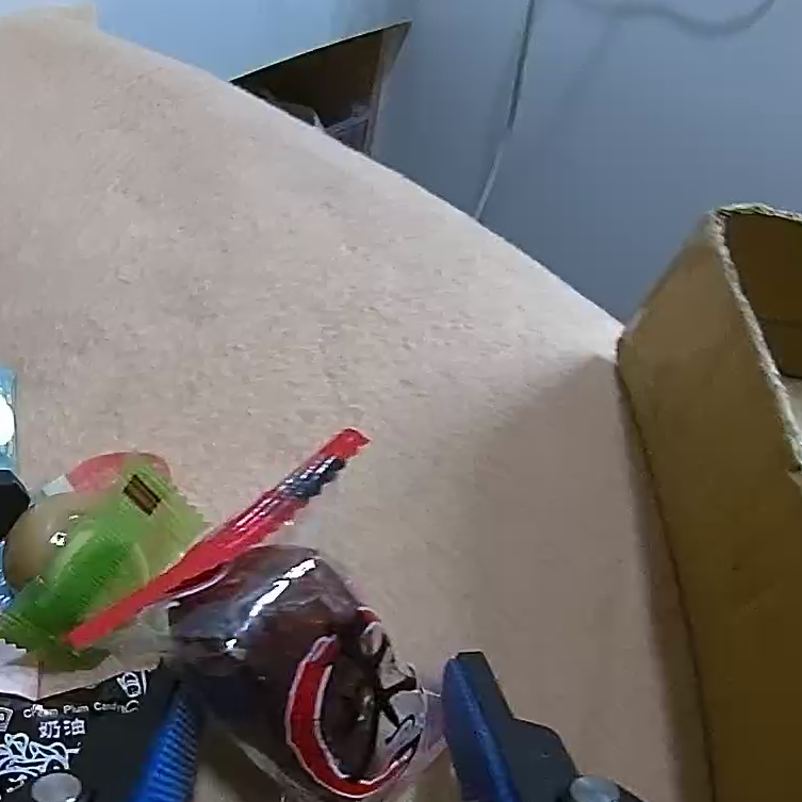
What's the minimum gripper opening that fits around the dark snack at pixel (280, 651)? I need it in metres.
I'd put it at 0.032 metres.
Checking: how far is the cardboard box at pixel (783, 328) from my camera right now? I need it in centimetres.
It's about 16.8 centimetres away.
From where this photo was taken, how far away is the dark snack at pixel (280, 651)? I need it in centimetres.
Roughly 10.4 centimetres from the viewpoint.
